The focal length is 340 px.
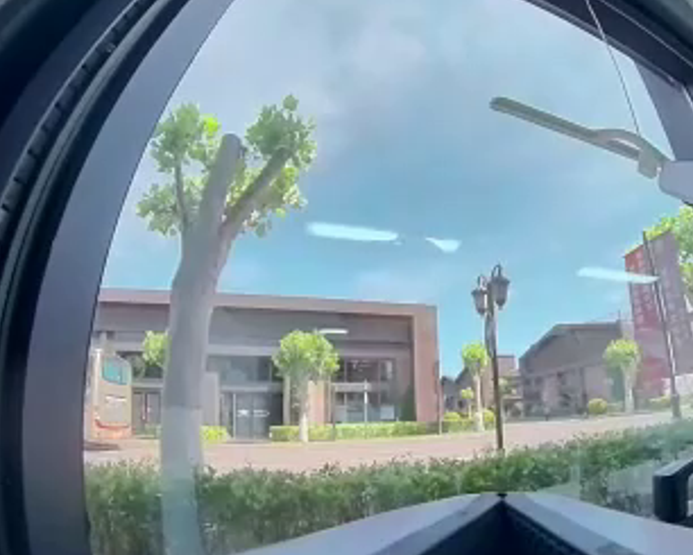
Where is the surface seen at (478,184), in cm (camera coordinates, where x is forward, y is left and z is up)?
(33.0, -12.7, 9.9)

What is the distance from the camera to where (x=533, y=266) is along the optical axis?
11.91 inches

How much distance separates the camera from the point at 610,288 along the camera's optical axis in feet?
0.959

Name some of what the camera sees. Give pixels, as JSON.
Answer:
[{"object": "window handle", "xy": [669, 492]}]

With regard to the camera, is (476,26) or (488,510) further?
(476,26)

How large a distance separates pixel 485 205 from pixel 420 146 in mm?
90

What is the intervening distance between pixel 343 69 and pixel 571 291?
0.349 meters

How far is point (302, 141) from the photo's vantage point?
34.4 centimetres

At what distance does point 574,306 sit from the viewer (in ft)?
0.947

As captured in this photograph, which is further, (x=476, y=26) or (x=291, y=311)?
(x=476, y=26)

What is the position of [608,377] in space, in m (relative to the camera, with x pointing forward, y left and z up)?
(0.264, -0.257, -0.099)

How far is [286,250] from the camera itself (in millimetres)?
312

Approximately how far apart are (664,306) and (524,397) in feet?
0.743

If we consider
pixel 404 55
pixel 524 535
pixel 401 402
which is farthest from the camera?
pixel 404 55

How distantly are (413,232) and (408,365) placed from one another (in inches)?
4.78

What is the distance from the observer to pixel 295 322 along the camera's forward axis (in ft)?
0.961

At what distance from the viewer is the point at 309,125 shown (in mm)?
350

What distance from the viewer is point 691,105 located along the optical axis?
426 millimetres
